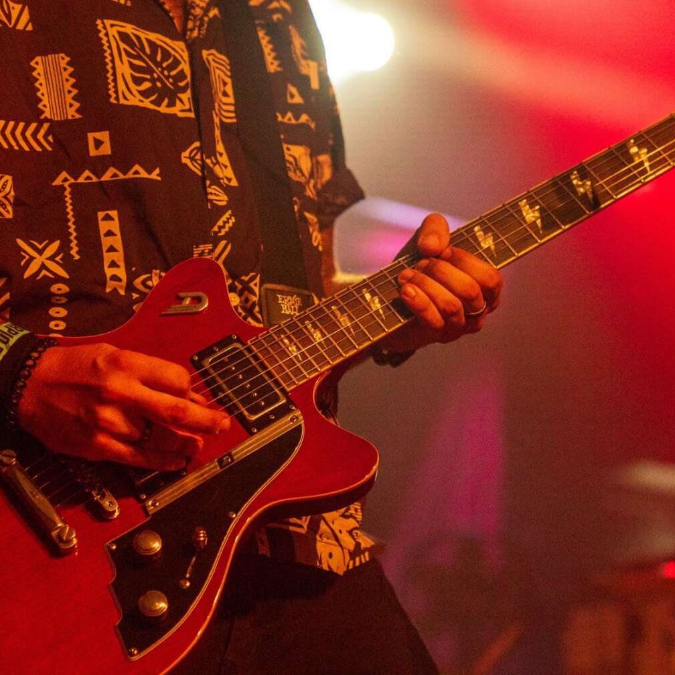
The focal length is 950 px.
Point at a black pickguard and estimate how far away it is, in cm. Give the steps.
Position in the image: (181, 543)
Edges: (119, 634), (298, 425)
Apparent size = sqrt((298 - 119)**2 + (634 - 425)**2) = 275 px
True size ~ 19.1 cm
Distance = focal length * true size / apparent size = 950 * 19.1 / 275 = 66.0 cm
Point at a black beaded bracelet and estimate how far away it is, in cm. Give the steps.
Position in the image: (23, 380)
Edges: (6, 425), (43, 337)
Apparent size = sqrt((43 - 6)**2 + (425 - 337)**2) = 95 px
True size ~ 6.6 cm
Distance = focal length * true size / apparent size = 950 * 6.6 / 95 = 66.0 cm
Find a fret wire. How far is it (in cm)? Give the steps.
Position in the image: (304, 346)
Edges: (292, 319), (315, 373)
Apparent size = sqrt((315 - 292)**2 + (373 - 319)**2) = 59 px
True size ~ 4.8 cm
Distance = focal length * true size / apparent size = 950 * 4.8 / 59 = 77.3 cm
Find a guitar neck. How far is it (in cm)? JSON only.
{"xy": [487, 240], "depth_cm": 86.1}
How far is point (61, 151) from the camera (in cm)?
78.2
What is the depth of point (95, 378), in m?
0.640
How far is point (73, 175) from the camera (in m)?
0.778
